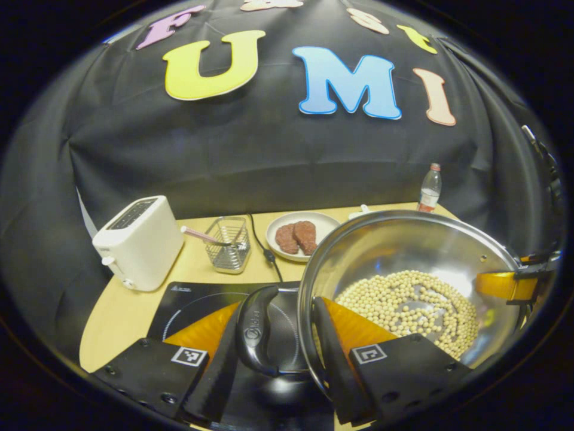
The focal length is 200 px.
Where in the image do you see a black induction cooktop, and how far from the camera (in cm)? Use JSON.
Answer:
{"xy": [193, 299], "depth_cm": 28.4}

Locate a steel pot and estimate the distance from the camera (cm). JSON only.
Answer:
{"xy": [408, 263], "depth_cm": 21.5}

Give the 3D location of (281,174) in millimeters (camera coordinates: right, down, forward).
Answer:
(-17, -149, 599)

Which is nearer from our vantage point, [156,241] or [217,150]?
[156,241]

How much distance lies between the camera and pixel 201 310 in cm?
25.9

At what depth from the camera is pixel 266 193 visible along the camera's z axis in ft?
2.065

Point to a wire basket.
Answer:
(231, 237)

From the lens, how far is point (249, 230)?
1.884 ft

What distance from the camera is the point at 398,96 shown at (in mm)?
456

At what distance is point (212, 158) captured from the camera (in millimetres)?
546

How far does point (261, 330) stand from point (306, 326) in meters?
0.030

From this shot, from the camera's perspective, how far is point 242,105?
0.467 metres

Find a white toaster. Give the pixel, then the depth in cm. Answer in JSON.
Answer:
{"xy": [139, 242], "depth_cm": 30.8}

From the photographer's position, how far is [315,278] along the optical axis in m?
0.149

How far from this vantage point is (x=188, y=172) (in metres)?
0.555

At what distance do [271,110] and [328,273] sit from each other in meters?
0.527

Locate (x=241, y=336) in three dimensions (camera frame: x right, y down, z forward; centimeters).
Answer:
(-2.6, 8.1, 8.9)

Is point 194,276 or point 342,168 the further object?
point 342,168

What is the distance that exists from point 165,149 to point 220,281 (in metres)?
0.491

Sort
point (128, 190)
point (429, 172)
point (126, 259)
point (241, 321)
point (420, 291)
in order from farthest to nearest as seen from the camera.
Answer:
point (128, 190), point (429, 172), point (126, 259), point (420, 291), point (241, 321)

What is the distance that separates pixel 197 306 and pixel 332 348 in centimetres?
28.5
